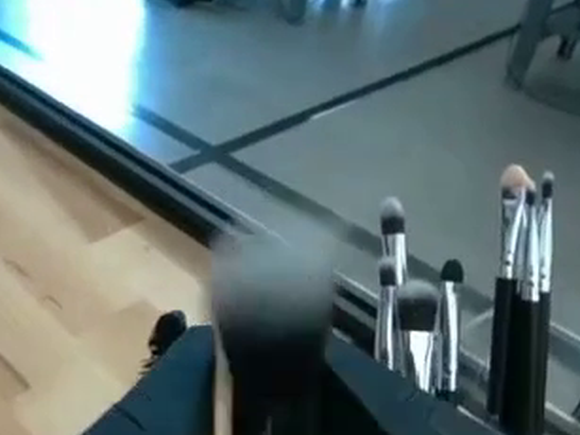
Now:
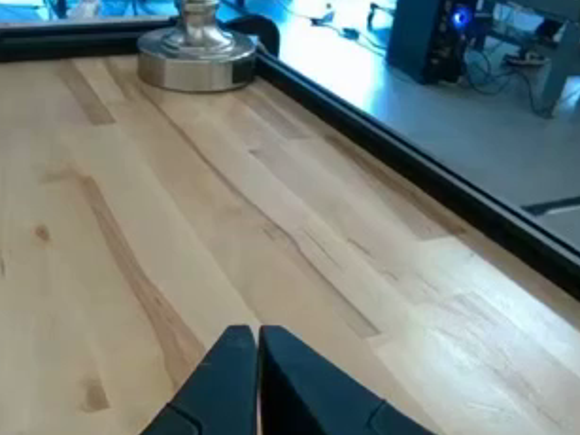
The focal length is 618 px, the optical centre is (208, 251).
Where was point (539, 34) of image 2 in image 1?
out of view
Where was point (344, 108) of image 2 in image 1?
[16, 87]
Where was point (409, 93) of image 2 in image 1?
[168, 18]
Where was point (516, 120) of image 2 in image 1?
[272, 31]
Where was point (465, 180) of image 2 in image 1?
[140, 157]
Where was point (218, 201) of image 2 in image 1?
out of view
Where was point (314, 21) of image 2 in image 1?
out of view
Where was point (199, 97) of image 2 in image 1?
out of view
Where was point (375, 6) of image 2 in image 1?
out of view
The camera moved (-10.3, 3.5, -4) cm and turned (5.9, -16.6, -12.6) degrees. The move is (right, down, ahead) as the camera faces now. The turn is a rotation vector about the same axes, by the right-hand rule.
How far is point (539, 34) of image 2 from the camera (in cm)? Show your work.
In image 1: out of view, so can't triangulate
Depth by eye ~ 319.5 cm
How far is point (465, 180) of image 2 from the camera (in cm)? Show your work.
In image 1: (140, 157)
Lens distortion: small
With the camera's turn undone = (140, 157) rotated by (-5.9, 16.6, 12.6) degrees = (334, 228)
Parallax in x = 334 - 465 = -131 px
Pixels from centre = 334 - 208 = 126 px
Depth = (focal length * move right - pixels from centre * move ahead) / parallax = (618 * (-10.3) - 126 * (-4)) / (-131) = (-6365.4 - (-504)) / (-131) = -5861.4 / (-131) = 44.7 cm
